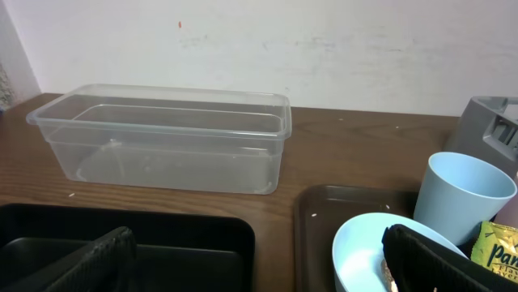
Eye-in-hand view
Taking depth into account, the tub at (169, 133) and the light-blue cup at (464, 195) are 12.2 inches apart.
The maximum extent of the tub is roughly 11.6 inches.
Of the two, the light-blue cup and the tub, the farther is the tub.
